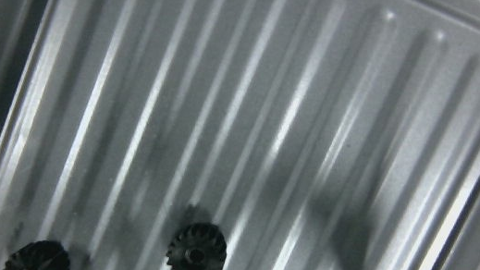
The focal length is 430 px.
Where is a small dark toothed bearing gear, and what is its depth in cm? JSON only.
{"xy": [195, 253], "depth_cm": 15.7}
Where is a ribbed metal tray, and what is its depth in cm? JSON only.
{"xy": [313, 96], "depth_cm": 15.8}
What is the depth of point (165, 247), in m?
0.168
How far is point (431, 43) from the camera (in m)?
0.153
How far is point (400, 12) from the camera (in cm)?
15.2
